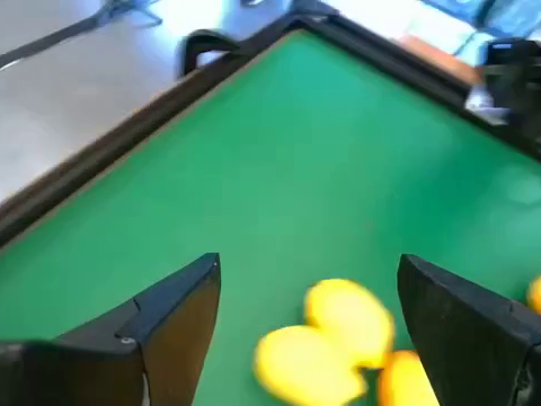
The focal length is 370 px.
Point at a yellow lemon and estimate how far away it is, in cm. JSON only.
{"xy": [347, 314], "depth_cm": 25.9}
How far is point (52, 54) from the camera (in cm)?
155.5
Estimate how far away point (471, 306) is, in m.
0.07
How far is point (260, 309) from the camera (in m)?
0.29
